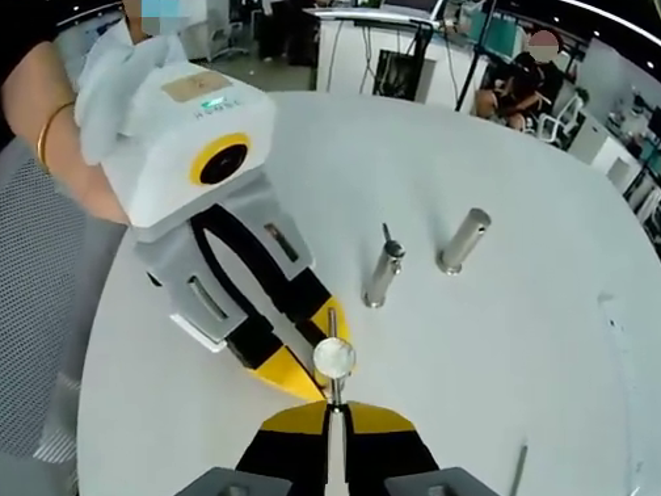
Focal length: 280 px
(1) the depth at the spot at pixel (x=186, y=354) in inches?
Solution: 6.6
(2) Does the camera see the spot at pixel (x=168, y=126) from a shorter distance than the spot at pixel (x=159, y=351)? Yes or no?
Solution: Yes
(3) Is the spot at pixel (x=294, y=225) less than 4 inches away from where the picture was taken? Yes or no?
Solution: No
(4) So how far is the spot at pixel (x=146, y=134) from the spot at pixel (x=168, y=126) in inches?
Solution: 0.4
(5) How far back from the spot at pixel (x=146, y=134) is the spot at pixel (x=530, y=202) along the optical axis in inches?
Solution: 10.2
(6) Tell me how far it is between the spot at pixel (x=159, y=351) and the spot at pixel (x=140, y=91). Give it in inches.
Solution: 6.8
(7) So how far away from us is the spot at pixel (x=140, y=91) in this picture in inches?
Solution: 2.7
